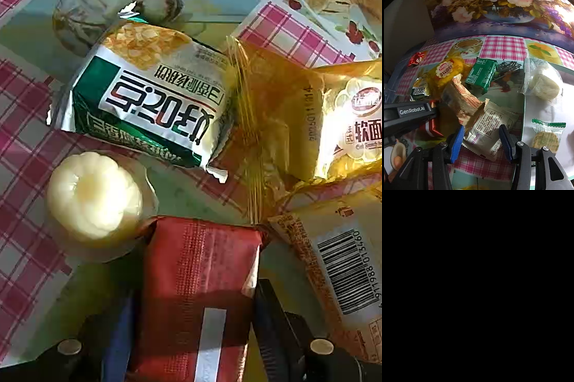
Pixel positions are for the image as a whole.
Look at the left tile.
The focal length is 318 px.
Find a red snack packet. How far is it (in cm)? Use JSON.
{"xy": [198, 291], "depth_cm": 10.7}
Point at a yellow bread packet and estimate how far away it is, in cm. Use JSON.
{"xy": [347, 120], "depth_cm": 11.3}
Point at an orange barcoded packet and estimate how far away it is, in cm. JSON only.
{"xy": [353, 286], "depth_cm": 11.1}
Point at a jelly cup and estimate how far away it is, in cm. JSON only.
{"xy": [95, 197], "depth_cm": 9.8}
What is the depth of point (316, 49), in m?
0.161
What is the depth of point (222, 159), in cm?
14.2
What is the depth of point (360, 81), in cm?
11.2
